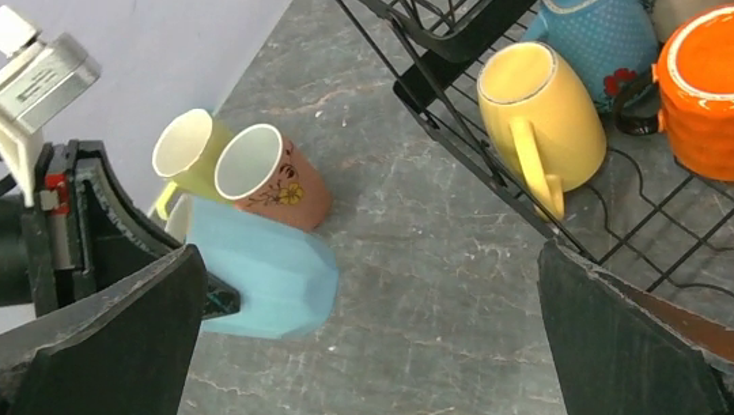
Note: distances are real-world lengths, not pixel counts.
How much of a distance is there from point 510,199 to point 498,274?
63mm

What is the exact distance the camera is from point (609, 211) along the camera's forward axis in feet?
1.488

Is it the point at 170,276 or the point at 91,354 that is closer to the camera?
the point at 91,354

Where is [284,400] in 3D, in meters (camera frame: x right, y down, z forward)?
(-0.074, 0.174, 0.536)

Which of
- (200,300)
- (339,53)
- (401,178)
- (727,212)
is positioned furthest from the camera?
(339,53)

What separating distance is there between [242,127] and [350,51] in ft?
0.565

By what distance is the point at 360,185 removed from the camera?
0.608 meters

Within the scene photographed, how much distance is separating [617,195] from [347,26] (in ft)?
1.407

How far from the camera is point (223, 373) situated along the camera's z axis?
588 mm

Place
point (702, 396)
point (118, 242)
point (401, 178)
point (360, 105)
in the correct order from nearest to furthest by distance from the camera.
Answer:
point (702, 396) → point (118, 242) → point (401, 178) → point (360, 105)

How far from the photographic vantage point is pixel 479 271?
493 millimetres

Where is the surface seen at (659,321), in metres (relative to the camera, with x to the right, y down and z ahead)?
(0.046, 0.018, 0.092)

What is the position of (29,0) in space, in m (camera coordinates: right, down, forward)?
(-0.395, -0.242, 0.683)

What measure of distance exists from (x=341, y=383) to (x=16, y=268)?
0.300m

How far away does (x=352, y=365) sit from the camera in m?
0.516

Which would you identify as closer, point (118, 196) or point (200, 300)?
point (200, 300)

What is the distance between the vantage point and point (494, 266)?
0.487 m

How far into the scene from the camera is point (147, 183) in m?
0.848

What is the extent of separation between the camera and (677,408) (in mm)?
81

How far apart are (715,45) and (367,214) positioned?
33.3 centimetres

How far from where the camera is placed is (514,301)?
1.523ft

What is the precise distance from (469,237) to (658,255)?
0.153m

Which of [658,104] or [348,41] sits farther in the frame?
[348,41]
